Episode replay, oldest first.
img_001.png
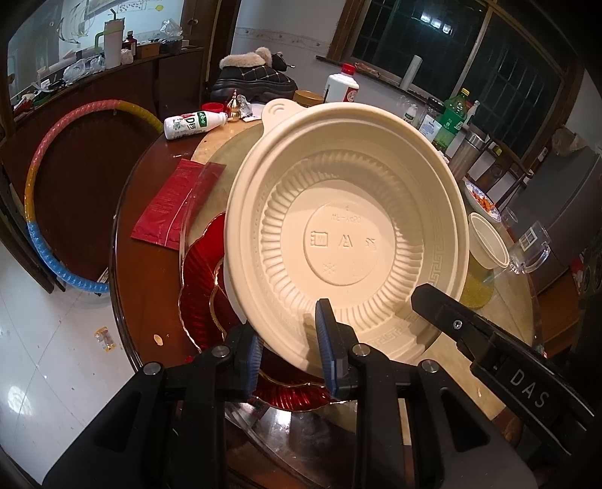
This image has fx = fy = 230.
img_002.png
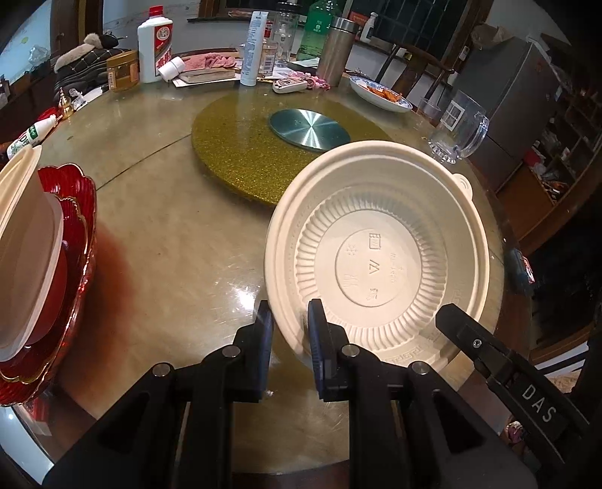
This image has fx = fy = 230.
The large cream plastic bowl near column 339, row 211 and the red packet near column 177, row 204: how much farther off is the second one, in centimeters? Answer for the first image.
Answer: 14.9 cm
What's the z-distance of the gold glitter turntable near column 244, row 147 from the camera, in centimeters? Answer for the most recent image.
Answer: 25.5 cm
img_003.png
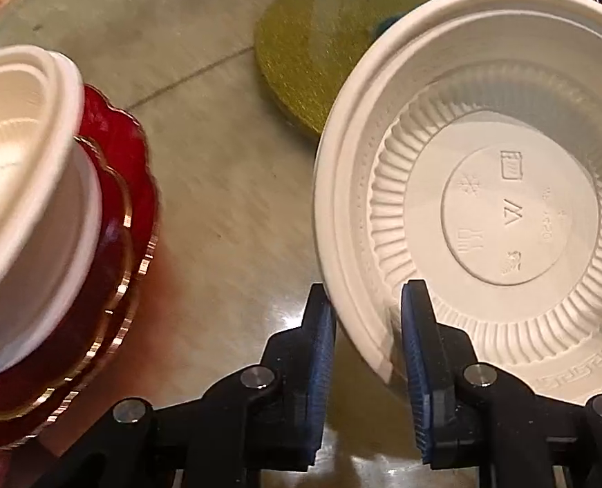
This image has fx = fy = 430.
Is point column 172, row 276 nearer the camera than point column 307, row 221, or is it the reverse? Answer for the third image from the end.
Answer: Point column 307, row 221
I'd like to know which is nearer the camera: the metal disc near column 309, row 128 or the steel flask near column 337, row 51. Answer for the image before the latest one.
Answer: The metal disc
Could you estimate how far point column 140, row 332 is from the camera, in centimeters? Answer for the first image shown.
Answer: 20.0 cm
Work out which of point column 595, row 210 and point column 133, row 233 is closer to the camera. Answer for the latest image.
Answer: Point column 595, row 210
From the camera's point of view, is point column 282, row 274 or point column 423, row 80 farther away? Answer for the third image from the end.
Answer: Point column 423, row 80
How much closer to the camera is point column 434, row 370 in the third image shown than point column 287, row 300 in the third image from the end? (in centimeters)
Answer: 4.5 cm
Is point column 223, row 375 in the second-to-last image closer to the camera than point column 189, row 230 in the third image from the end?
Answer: Yes
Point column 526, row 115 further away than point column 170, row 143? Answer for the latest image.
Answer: No
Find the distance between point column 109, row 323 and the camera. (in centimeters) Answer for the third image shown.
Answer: 15.3 cm
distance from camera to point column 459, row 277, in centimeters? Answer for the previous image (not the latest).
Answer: 12.9 cm
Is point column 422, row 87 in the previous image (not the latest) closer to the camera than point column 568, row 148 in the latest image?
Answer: No
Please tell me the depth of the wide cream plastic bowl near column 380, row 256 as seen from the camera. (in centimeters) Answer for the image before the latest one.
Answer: 15.5 cm
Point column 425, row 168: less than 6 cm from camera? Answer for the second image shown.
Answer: No
